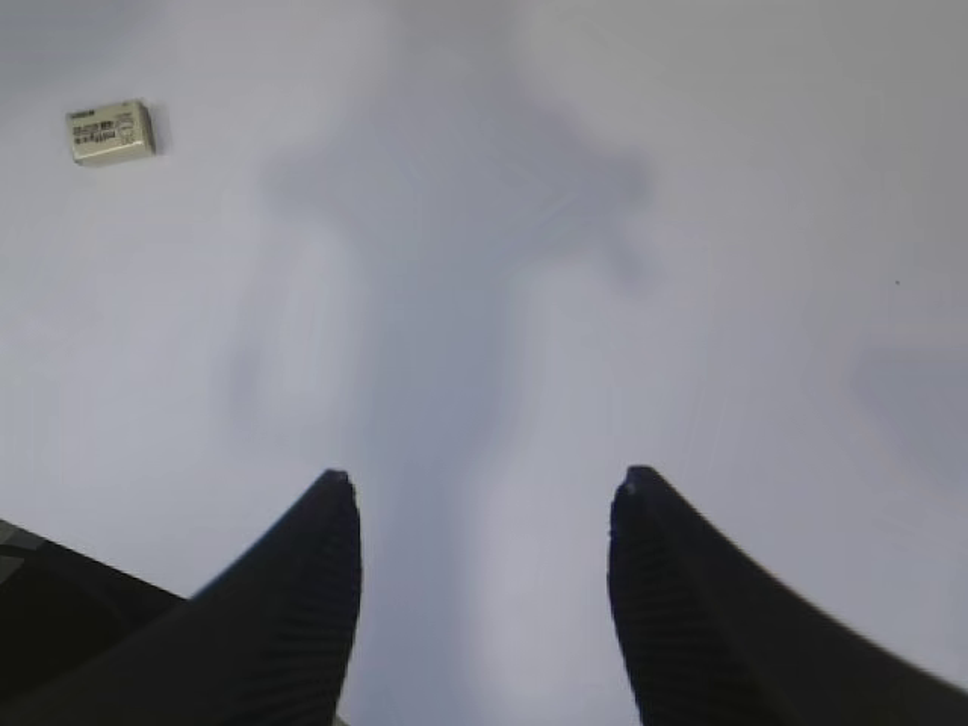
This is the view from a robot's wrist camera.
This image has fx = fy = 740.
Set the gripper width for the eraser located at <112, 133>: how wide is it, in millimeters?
24 millimeters
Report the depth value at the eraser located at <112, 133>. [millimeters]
327 millimeters
